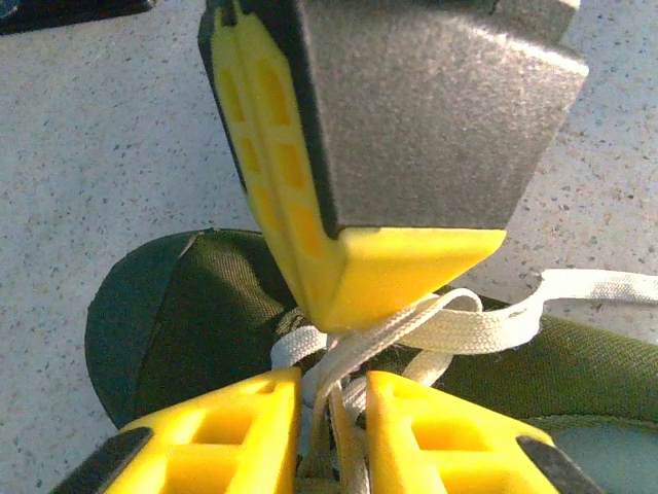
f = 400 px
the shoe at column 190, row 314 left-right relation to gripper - Left
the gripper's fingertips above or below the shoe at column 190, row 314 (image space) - Below
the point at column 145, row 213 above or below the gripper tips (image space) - Above
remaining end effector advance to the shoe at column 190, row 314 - 5.4cm
